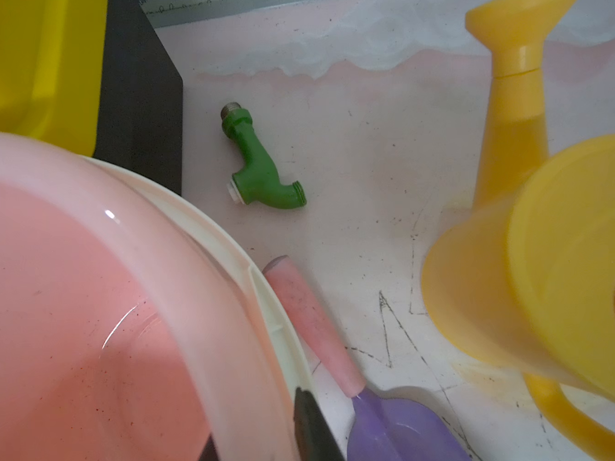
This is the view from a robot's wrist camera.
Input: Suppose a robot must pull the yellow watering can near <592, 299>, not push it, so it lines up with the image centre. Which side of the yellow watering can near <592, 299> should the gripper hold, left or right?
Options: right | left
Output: left
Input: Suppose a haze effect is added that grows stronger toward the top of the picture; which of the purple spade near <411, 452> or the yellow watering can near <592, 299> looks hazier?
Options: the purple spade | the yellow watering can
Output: the yellow watering can
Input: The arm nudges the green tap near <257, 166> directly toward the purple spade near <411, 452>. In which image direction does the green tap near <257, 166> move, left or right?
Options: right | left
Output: right
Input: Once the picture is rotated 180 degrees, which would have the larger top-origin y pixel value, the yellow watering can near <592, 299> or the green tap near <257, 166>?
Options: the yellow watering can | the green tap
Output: the green tap
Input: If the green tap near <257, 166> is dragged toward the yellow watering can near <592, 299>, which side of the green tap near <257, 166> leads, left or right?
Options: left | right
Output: right
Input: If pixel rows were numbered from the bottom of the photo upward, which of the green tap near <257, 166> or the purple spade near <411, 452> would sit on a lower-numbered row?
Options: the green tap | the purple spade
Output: the purple spade
